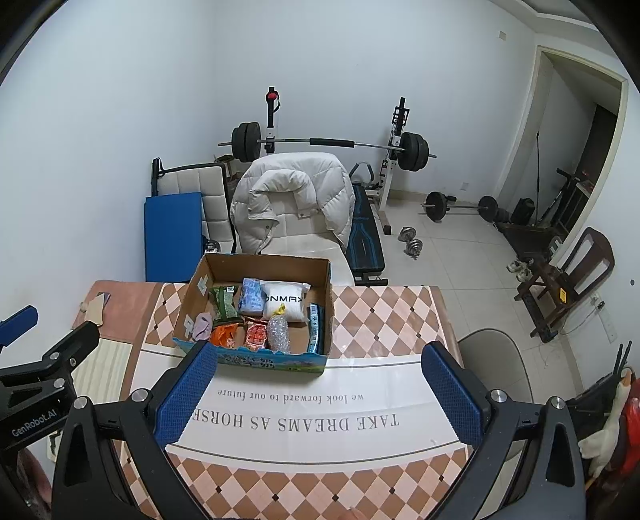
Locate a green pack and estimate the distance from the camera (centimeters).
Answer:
(225, 303), 56.3 centimeters

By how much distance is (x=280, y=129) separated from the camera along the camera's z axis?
179.2cm

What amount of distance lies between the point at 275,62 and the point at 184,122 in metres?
0.883

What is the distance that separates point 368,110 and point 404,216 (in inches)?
39.71

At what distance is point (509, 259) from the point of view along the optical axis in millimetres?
1873

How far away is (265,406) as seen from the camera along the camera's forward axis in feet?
1.508

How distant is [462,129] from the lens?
1741mm

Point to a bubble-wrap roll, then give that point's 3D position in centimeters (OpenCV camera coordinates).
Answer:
(279, 334), at (-8.5, 13.5, 51.3)

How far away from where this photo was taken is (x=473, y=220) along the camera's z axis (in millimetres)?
2250

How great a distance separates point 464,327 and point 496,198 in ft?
5.971

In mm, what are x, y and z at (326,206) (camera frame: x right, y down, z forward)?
(35, -303, 1127)

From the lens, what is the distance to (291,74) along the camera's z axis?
145.1 centimetres

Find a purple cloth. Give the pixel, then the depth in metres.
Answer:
(202, 324), 0.520 metres

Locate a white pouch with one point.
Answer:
[285,299]

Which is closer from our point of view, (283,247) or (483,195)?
(283,247)

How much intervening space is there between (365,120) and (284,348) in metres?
1.948

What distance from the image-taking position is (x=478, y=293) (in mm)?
1579

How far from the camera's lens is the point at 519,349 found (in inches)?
49.22

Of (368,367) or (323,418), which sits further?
(368,367)

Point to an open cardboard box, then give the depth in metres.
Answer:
(199, 280), 0.574 metres

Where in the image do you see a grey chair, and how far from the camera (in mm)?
[492,360], 471 mm

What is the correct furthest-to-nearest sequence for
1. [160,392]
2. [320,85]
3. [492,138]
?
[492,138]
[320,85]
[160,392]

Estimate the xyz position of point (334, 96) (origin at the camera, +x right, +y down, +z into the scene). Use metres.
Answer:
(0.127, -1.387, 1.602)
